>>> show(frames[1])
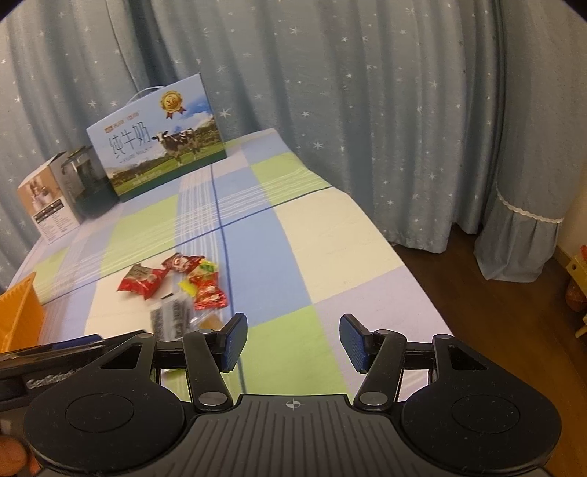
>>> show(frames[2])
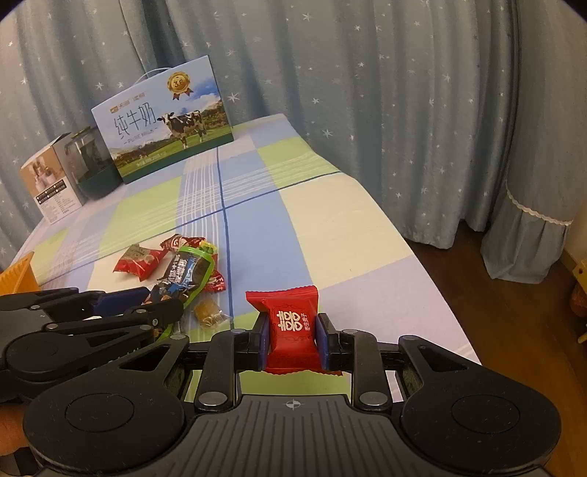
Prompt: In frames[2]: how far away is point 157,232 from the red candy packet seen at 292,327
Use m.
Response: 0.298

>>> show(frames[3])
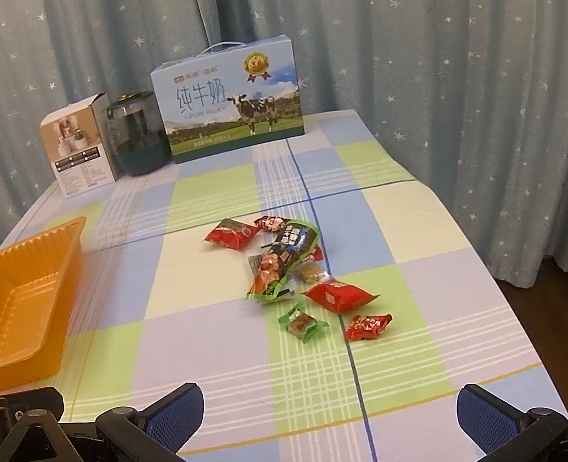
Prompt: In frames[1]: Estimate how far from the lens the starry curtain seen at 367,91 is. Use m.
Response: 0.800

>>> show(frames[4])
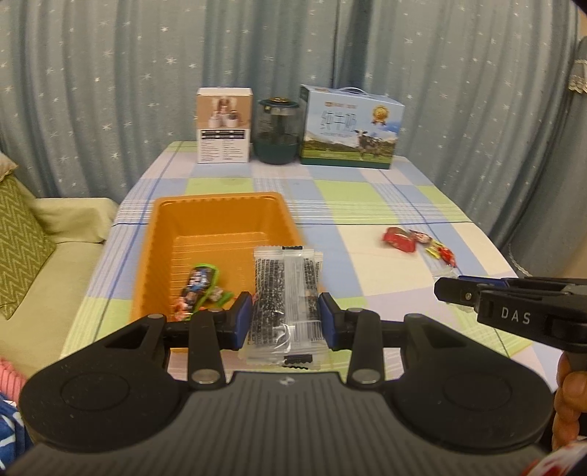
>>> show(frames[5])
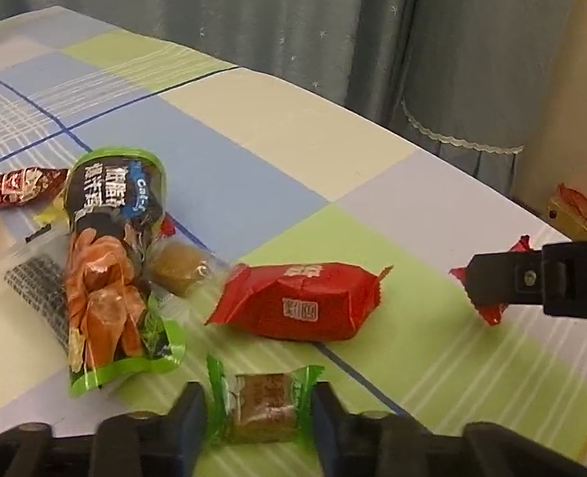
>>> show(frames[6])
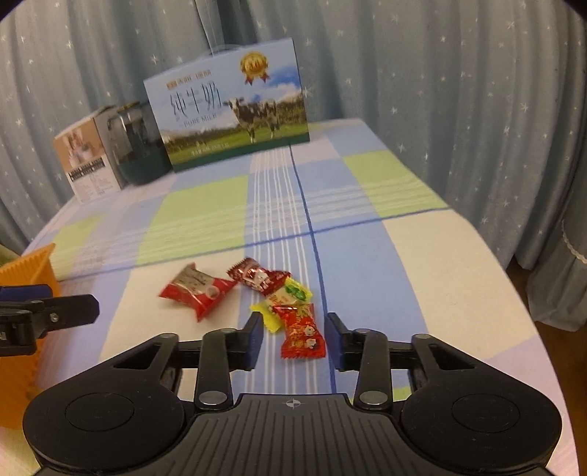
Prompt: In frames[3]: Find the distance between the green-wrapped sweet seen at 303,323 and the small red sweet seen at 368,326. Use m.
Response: 0.062

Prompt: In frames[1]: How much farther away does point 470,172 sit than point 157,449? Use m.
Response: 0.989

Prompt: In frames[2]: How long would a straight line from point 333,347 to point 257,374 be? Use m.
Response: 0.114

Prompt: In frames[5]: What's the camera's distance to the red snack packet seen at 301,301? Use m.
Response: 0.181

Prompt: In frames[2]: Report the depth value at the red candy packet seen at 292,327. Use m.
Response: 0.134

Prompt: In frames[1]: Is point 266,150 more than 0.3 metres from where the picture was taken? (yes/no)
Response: Yes

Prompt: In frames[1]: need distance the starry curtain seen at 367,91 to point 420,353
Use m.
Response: 0.952

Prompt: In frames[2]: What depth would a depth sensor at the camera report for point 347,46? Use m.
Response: 0.615

